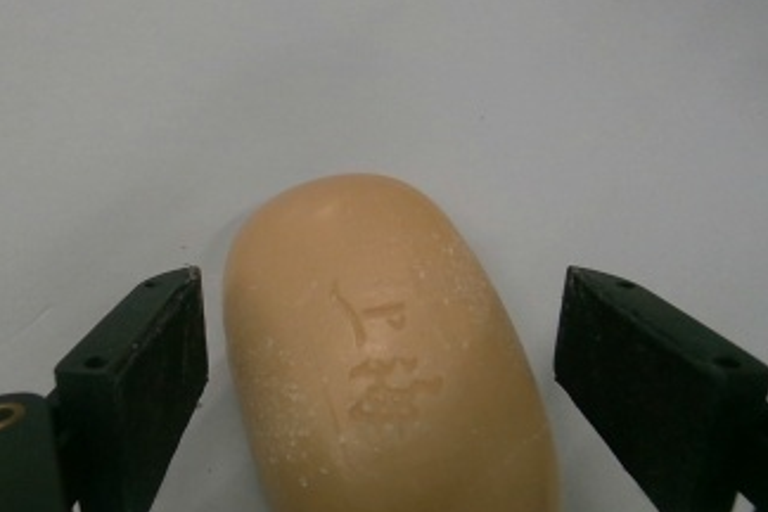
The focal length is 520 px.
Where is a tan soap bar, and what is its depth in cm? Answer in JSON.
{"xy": [399, 432], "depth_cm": 9.2}
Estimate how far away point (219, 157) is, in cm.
14.7
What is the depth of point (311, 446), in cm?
9.3
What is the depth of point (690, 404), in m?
0.066
